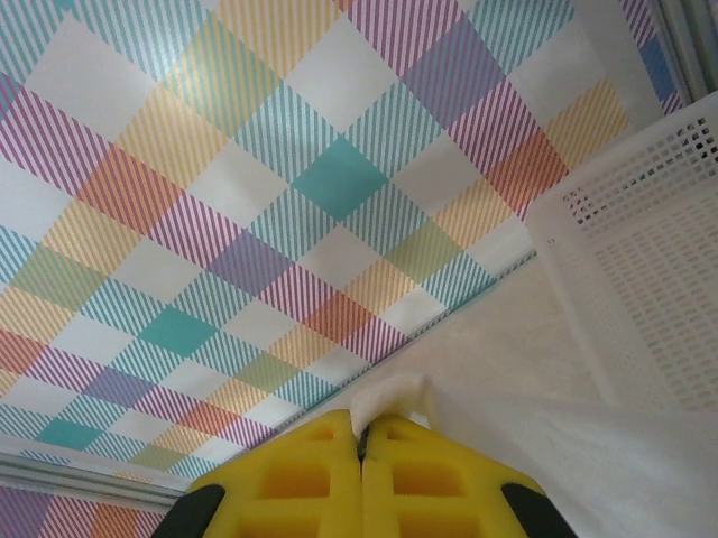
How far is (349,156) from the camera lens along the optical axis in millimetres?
521

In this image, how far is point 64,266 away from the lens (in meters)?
0.56

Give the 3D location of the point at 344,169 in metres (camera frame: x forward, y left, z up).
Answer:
(0.533, 0.011, 0.122)

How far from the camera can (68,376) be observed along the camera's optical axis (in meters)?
0.69

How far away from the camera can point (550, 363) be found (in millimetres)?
558

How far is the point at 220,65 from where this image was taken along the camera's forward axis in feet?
1.42

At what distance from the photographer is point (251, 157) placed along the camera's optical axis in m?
0.50

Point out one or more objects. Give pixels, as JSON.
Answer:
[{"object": "white mesh basket", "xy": [662, 258]}]

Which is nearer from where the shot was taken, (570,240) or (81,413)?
(570,240)

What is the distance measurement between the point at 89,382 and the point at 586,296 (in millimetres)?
744

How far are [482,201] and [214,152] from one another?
0.35 m

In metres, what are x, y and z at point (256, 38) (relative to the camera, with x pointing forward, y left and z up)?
(0.423, 0.094, 0.225)

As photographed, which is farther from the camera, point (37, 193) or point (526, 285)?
point (526, 285)

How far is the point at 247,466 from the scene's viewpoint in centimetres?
6.8

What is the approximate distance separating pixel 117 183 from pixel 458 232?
1.439 feet

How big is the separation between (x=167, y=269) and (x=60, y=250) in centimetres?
12.7

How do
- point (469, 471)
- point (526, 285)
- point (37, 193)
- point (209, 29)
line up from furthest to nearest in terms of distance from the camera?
1. point (526, 285)
2. point (37, 193)
3. point (209, 29)
4. point (469, 471)

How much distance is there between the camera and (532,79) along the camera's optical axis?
49.5 cm
